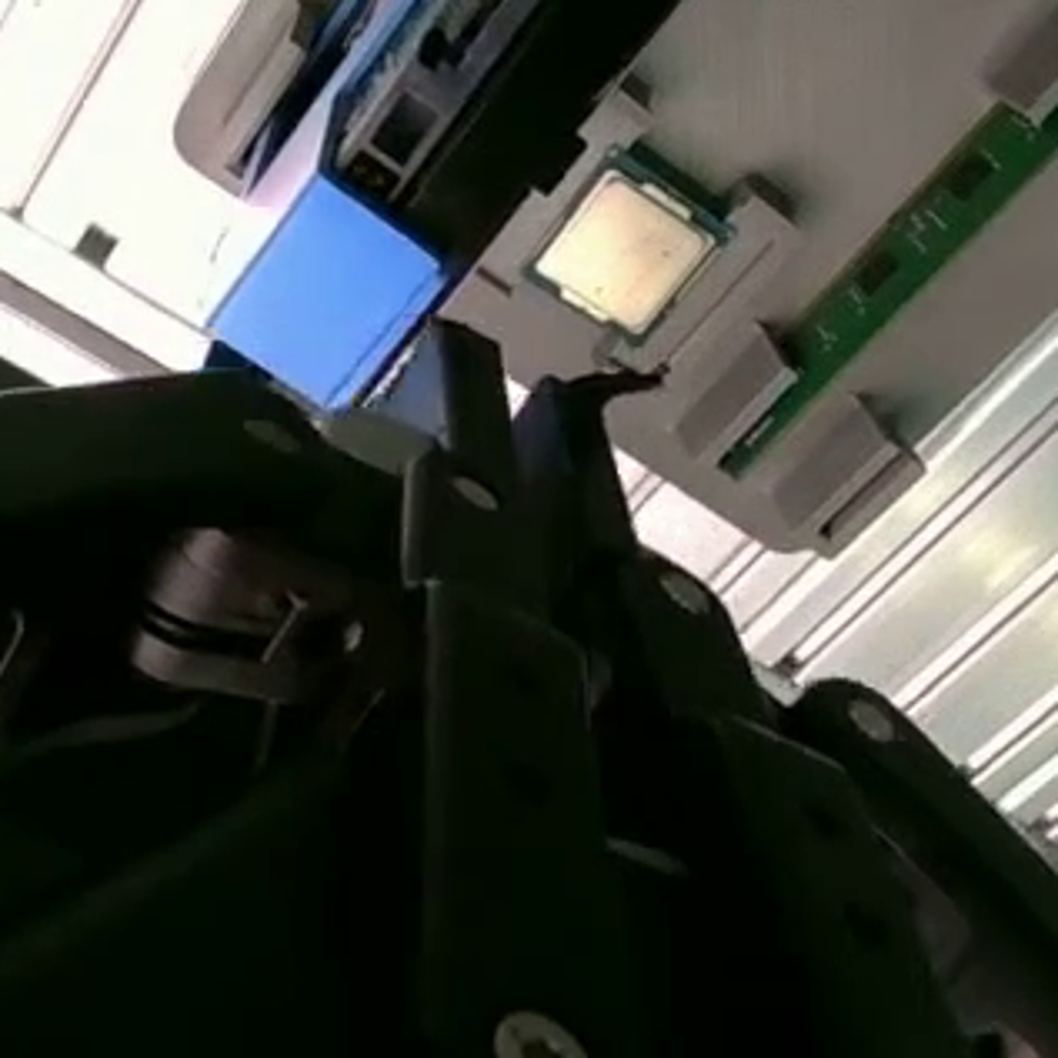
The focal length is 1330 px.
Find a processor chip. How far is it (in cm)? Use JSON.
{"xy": [629, 245], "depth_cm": 31.1}
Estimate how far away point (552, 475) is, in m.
0.140
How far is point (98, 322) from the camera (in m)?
0.343
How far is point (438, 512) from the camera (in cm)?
11.6
